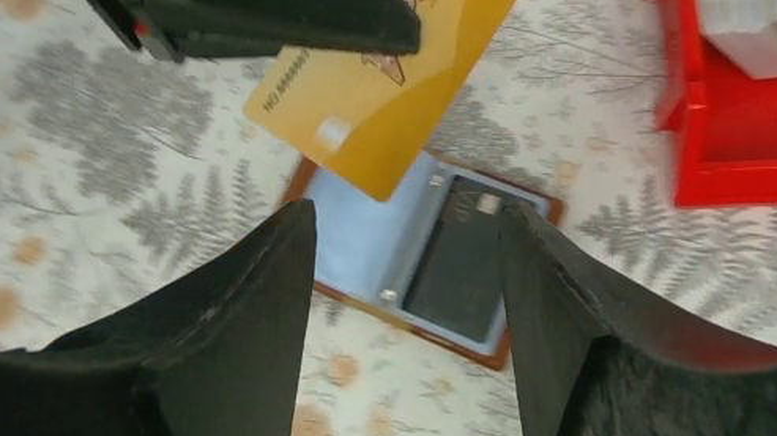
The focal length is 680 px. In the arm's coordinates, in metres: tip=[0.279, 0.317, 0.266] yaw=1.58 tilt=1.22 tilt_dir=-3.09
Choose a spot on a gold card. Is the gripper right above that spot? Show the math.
Gold card: at (355, 106)
Spot straight below the gripper: (471, 314)
Gap right in the image ~ -0.024 m
Gap up in the image ~ 0.047 m
Image right, in the arm's axes = (cos(yaw), sin(yaw)) = (cos(1.58), sin(1.58)) = (-0.009, 1.000)
Image up, in the arm's axes = (-sin(yaw), cos(yaw)) = (-1.000, -0.009)
Move = gap right * image right + gap up * image up = -0.024 * (-0.009, 1.000) + 0.047 * (-1.000, -0.009) = (-0.047, -0.024) m
Goal = tip + move = (0.279, 0.317) + (-0.047, -0.024) = (0.232, 0.293) m
Length of the move = sqrt((-0.047)**2 + (-0.024)**2) = 0.053 m
Lined up (within 0.02 m)? 0.053 >= 0.02, so no
